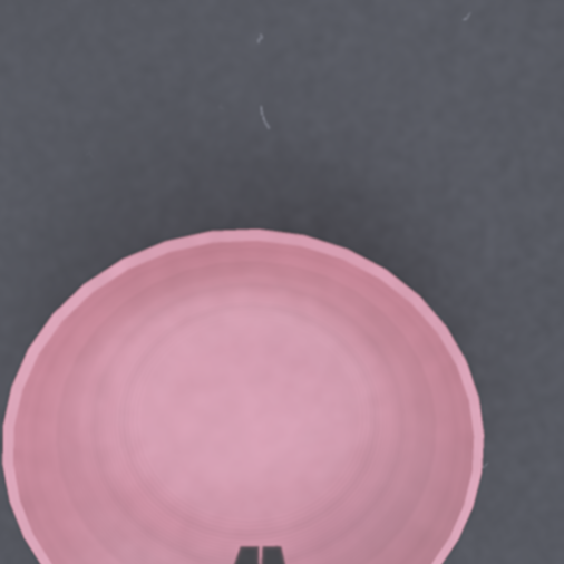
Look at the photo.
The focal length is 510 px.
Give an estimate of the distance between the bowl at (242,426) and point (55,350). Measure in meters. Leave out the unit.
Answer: 0.069
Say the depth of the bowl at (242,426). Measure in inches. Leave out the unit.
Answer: 7.1
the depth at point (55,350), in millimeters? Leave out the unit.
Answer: 149
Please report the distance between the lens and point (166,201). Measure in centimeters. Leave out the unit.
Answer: 16.8
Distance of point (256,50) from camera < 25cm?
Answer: yes
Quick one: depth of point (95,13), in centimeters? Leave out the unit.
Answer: 15.5
